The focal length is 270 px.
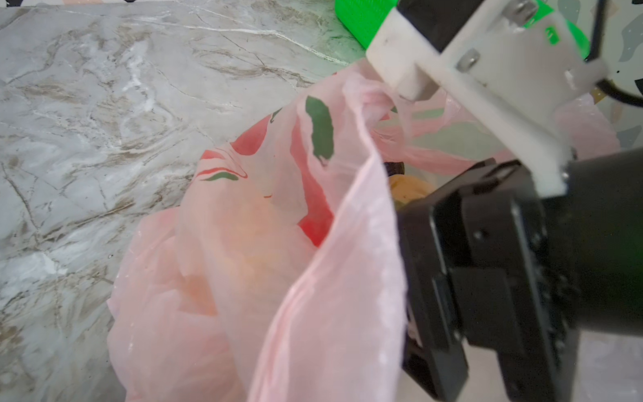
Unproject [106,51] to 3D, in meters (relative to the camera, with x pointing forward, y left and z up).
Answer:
(0.360, 0.298, 0.193)

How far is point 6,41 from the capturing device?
0.328m

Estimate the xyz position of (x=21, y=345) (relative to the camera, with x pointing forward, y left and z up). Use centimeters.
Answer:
(17.4, 22.6, -10.1)

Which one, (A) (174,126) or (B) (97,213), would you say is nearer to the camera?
(B) (97,213)

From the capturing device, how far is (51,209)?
0.758 feet

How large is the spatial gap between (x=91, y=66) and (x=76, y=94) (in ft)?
0.176

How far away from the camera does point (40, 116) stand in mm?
281

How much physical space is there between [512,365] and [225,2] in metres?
0.596

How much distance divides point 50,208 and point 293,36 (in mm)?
416

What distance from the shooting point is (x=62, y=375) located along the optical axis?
0.564ft

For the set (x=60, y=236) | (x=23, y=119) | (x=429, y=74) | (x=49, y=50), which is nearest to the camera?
(x=429, y=74)

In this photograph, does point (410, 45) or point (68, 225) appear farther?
point (68, 225)

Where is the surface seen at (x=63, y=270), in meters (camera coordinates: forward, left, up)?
(0.208, 0.222, -0.055)

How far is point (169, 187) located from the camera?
0.898ft

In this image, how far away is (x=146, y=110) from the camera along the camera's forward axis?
32.1 centimetres

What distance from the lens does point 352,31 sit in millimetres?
509

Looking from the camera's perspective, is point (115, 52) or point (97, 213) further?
point (115, 52)

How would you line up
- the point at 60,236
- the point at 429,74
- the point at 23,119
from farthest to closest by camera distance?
1. the point at 23,119
2. the point at 60,236
3. the point at 429,74

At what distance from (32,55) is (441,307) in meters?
0.517

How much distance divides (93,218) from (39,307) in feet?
0.262

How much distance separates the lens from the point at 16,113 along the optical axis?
27.5 centimetres

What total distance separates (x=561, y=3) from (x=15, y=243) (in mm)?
851

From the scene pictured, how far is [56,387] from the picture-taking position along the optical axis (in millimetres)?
167
